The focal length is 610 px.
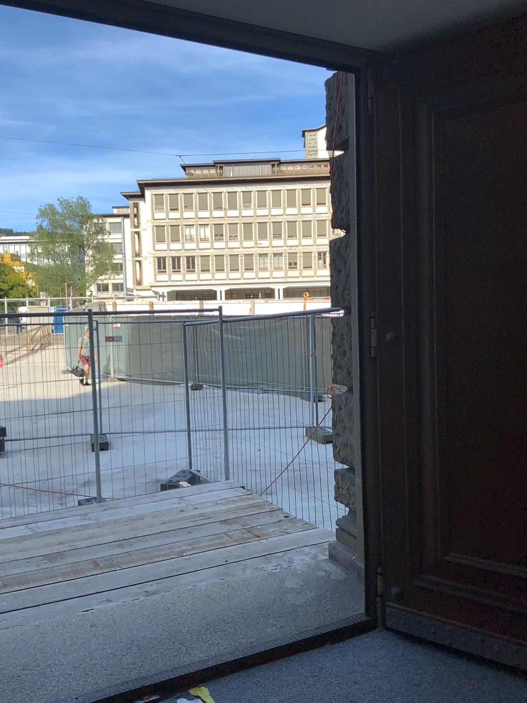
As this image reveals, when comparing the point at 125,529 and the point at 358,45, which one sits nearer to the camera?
the point at 358,45

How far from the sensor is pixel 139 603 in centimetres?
343

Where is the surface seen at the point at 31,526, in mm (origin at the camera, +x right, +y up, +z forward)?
(-1840, -1388, 4829)

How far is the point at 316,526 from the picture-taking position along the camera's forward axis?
467cm

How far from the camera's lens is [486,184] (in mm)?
2657

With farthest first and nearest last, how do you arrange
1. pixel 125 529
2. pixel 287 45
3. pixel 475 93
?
pixel 125 529, pixel 287 45, pixel 475 93

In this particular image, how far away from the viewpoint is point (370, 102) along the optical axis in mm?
3008

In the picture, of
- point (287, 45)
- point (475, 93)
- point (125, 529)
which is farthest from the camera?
point (125, 529)

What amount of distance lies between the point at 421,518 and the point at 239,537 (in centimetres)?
187

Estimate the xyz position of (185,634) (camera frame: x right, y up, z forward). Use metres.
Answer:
(-0.39, -1.41, 3.03)

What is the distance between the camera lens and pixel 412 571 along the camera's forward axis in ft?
9.83

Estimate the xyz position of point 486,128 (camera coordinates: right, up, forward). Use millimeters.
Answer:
(975, 975, 2646)

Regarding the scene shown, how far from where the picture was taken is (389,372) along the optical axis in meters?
3.02

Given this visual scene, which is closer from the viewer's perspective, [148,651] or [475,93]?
[475,93]

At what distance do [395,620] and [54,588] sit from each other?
2026mm

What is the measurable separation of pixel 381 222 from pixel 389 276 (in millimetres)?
274

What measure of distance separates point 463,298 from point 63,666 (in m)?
2.48

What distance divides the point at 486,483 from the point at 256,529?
7.53 feet

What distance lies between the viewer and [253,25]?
8.66ft

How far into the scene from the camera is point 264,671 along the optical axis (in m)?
2.79

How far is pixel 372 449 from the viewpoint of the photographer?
10.1ft

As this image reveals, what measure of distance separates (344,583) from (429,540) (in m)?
0.89
